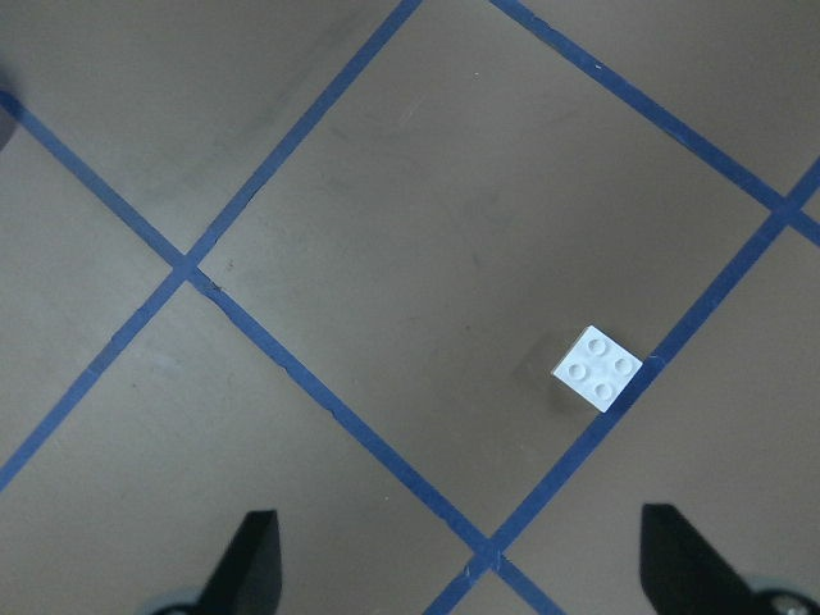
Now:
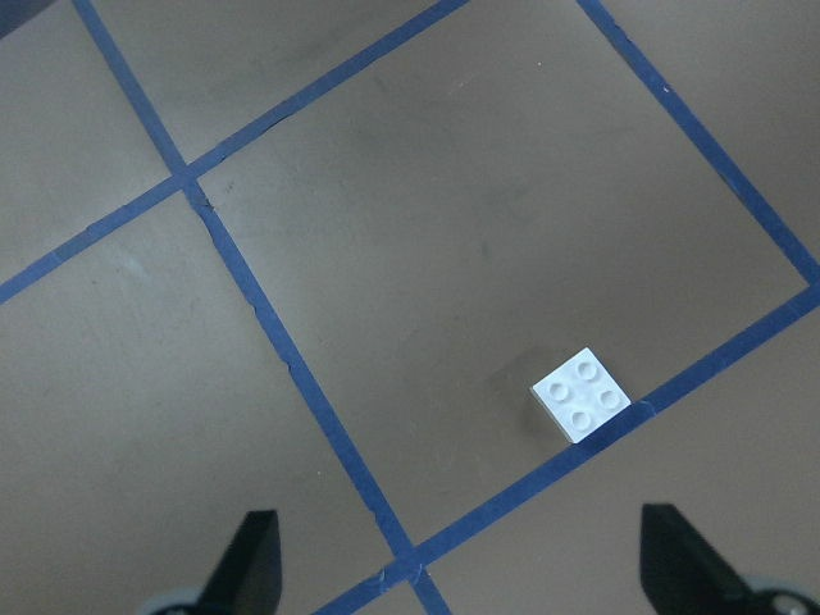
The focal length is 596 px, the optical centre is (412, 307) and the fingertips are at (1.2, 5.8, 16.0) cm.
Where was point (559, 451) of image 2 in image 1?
[591, 421]
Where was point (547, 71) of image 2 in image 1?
[485, 78]
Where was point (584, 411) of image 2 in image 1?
[604, 383]
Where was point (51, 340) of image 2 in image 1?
[113, 447]
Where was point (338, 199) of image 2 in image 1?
[331, 249]
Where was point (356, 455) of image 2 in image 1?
[415, 473]
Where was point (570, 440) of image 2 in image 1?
[599, 410]
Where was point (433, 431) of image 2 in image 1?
[476, 433]
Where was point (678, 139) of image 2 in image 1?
[621, 109]
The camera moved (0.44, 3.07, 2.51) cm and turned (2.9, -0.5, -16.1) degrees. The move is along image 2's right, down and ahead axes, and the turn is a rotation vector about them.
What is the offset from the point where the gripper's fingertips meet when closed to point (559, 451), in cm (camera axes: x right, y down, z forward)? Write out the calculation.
Same point in image 1: (591, 421)
Lens distortion: small
With the camera's turn undone = (591, 421) rotated by (-2.9, 0.5, 16.1) degrees = (555, 499)
Disparity in y = 499 − 451 = 48 px
Pixels from centre = 499 − 307 = 192 px
Depth = (focal length × move down − pixels from centre × move ahead) / disparity = (596 × 3.07 − 192 × 2.51) / 48 = (1829.72 − 481.92) / 48 = 1347.8 / 48 = 28.1 cm
Right of the camera = (x − centre x) × depth / focal length = (559 − 412) × 28.1 / 596 = 6.9 cm
Down from the camera = (y − centre y) × depth / focal length = (451 − 307) × 28.1 / 596 = 6.8 cm
Offset = (right, down, depth) − fingertips = (6.9, 6.8, 28.1) − (1.2, 5.8, 16.0) = (5.7, 1.0, 12.1) cm
If I closed now, would that point be between the fingertips? no
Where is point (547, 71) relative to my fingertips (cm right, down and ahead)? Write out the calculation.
Same point in image 1: (485, 78)
Lens distortion: small
With the camera's turn undone = (485, 78) rotated by (-2.9, 0.5, 16.1) degrees = (545, 141)
Disparity in y = 141 − 71 = 70 px
Pixels from centre = 141 − 307 = -166 px
Depth = (focal length × move down − pixels from centre × move ahead) / disparity = (596 × 3.07 − (-166) × 2.51) / 70 = (1829.72 − (-416.66)) / 70 = 2246.38 / 70 = 32.1 cm
Right of the camera = (x − centre x) × depth / focal length = (547 − 412) × 32.1 / 596 = 7.3 cm
Down from the camera = (y − centre y) × depth / focal length = (71 − 307) × 32.1 / 596 = -12.7 cm
Offset = (right, down, depth) − fingertips = (7.3, -12.7, 32.1) − (1.2, 5.8, 16.0) = (6.1, -18.5, 16.1) cm
If I closed now, would that point be between the fingertips? no
